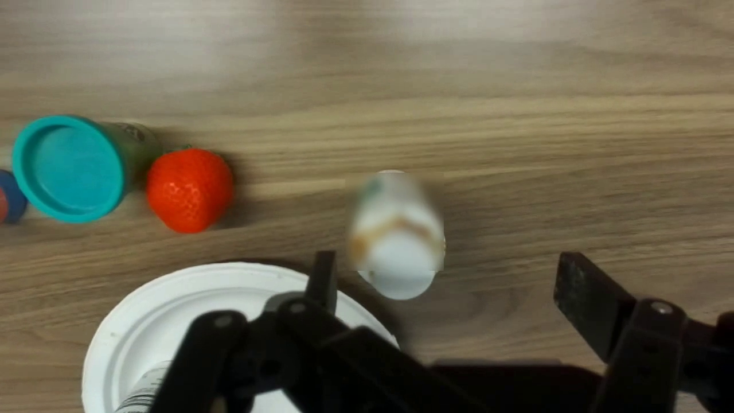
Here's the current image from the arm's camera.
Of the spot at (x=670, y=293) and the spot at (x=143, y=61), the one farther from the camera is the spot at (x=670, y=293).
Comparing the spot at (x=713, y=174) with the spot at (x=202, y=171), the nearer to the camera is the spot at (x=202, y=171).
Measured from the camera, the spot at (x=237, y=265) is 24.5 cm away.
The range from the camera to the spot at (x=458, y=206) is 25.7 cm.
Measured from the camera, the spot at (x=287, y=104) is 24.1 cm away.
